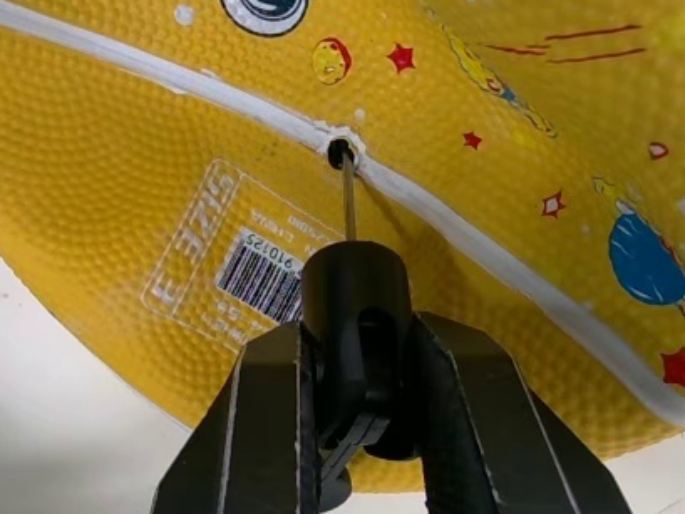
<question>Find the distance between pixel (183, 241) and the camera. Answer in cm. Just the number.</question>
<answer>12.8</answer>
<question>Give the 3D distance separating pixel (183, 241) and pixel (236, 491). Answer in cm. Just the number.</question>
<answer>7.4</answer>
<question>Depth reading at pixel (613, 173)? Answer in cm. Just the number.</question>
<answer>8.7</answer>
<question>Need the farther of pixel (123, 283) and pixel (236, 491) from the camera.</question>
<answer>pixel (123, 283)</answer>
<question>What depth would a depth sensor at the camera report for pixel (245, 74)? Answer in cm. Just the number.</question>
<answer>11.9</answer>
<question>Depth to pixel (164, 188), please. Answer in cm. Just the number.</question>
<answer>12.8</answer>
